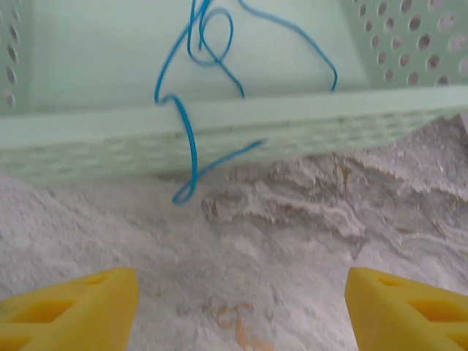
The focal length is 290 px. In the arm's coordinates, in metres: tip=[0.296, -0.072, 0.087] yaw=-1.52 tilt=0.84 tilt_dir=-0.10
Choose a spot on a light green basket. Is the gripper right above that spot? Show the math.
Light green basket: at (82, 60)
Going straight down, the gripper lands at: (220, 286)
Offset right in the picture: about -0.097 m
Offset up in the picture: about 0.139 m
Picture right, in the arm's axes = (cos(yaw), sin(yaw)) = (cos(-1.52), sin(-1.52)) = (0.051, -0.999)
Picture up, in the arm's axes = (-sin(yaw), cos(yaw)) = (0.999, 0.051)
Move = offset right * picture right + offset up * picture up = -0.097 * (0.051, -0.999) + 0.139 * (0.999, 0.051) = (0.134, 0.104) m
New position = tip + move = (0.296, -0.072) + (0.134, 0.104) = (0.430, 0.032) m
Distance to move = sqrt(0.134^2 + 0.104^2) = 0.170 m
Lined up (within 0.02 m)? 0.170 >= 0.02, so no
